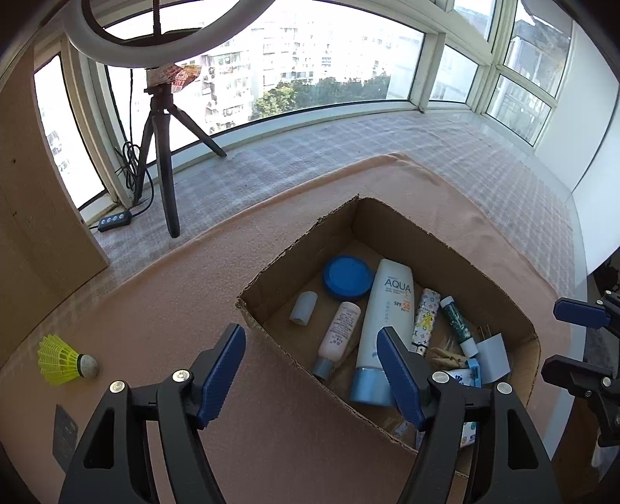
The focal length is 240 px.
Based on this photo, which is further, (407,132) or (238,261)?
(407,132)

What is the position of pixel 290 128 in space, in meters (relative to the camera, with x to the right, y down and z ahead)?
(-0.047, -0.291, 0.448)

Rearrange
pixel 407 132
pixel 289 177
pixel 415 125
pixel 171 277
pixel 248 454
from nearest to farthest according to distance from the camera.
pixel 248 454 < pixel 171 277 < pixel 289 177 < pixel 407 132 < pixel 415 125

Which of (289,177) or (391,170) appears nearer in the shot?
(289,177)

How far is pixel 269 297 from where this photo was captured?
0.658 ft

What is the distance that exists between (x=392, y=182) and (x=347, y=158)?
96 millimetres

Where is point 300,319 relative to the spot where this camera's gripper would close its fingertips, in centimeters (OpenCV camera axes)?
(-1.1, 1.3, 7.6)

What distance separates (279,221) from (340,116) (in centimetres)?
39.2

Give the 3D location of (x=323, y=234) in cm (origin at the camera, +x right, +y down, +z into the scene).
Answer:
(1.1, -2.8, 22.2)

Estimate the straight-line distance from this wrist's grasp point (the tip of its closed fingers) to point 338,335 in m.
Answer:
0.069

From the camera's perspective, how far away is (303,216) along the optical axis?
0.301 metres

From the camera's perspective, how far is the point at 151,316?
21.0 centimetres

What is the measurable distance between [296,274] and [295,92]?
0.443 metres

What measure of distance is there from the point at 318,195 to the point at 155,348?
0.920ft

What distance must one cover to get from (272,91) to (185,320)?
0.457 m

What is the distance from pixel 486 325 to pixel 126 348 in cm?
39.4

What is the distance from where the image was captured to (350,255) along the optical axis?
26.5 centimetres

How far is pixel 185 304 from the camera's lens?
22.3 cm

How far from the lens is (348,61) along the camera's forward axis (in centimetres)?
42.7

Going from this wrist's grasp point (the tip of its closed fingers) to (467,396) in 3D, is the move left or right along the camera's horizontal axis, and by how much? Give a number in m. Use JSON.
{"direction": "right", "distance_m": 0.055}

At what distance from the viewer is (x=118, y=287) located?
0.221 meters

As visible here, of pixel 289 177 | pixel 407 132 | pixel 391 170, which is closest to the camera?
pixel 289 177

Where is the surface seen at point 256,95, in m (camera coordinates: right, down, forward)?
(-0.112, -0.341, 0.382)

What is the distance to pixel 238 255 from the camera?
26.1 cm

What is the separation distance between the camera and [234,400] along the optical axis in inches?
6.96

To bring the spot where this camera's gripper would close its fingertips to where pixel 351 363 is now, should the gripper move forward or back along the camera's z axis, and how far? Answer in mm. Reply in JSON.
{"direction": "forward", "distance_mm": 70}

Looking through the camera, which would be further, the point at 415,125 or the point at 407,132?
the point at 415,125
